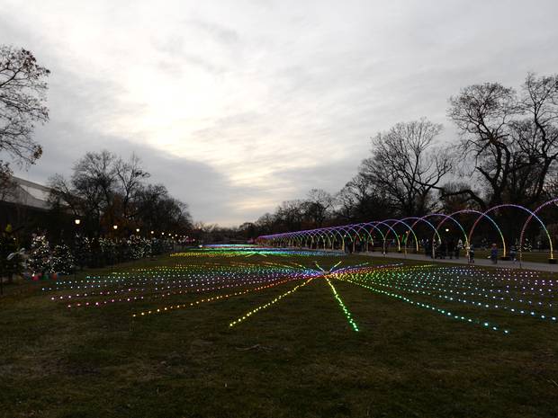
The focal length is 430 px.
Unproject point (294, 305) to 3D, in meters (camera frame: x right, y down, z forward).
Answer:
(0.41, 2.48, 11.02)

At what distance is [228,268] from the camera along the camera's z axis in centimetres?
2613

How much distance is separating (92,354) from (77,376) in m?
1.03

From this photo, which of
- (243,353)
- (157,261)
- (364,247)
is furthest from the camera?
(364,247)

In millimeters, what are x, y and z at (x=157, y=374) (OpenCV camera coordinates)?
(-1583, 2171, 5652)

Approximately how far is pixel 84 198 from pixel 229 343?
219 ft

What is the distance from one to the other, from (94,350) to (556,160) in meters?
38.8

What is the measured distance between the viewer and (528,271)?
69.0ft

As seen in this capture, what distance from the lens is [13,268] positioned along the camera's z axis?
19878 millimetres

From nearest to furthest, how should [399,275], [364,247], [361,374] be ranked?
1. [361,374]
2. [399,275]
3. [364,247]

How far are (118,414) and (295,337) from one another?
3605 mm

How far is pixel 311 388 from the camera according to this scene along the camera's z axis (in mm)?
5016

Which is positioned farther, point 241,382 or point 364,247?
point 364,247

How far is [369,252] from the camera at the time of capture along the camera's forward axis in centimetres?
5746

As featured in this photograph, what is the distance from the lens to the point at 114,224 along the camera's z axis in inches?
2014

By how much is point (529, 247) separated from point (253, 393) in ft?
199

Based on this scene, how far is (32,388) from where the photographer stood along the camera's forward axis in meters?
5.21

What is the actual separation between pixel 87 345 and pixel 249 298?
563cm

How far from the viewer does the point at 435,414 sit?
14.0 feet

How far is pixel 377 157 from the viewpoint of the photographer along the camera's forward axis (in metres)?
56.9

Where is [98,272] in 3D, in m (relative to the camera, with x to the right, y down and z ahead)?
(-10.82, 3.85, 25.98)

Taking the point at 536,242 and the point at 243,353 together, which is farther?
the point at 536,242

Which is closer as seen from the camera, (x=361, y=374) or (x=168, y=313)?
(x=361, y=374)
